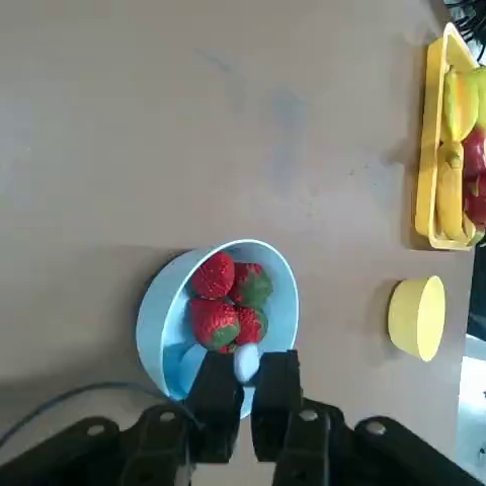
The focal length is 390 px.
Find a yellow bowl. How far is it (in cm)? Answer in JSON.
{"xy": [418, 301], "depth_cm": 50.3}
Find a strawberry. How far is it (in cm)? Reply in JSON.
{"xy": [214, 278], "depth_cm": 24.8}
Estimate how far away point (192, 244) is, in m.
0.274
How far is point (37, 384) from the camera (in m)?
0.202
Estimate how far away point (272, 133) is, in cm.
33.0
